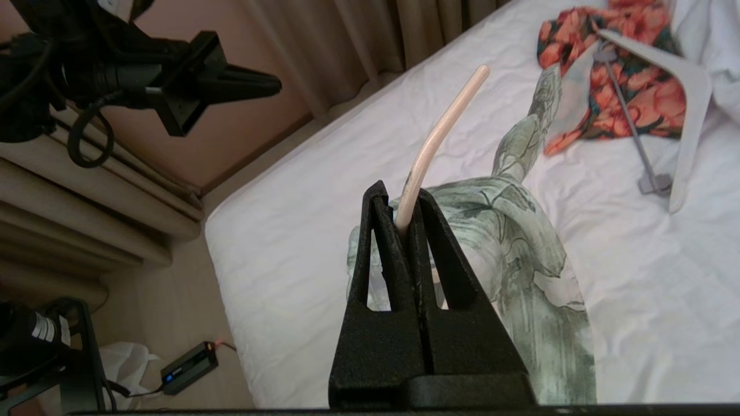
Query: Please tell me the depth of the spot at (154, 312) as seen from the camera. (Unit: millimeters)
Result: roughly 1641 millimeters
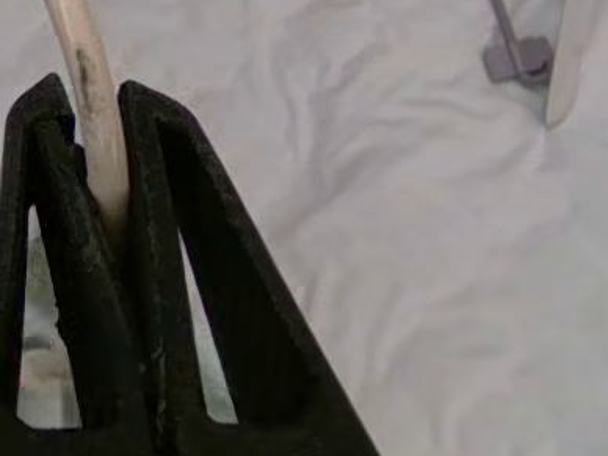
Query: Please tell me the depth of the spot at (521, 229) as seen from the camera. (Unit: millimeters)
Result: roughly 830 millimeters
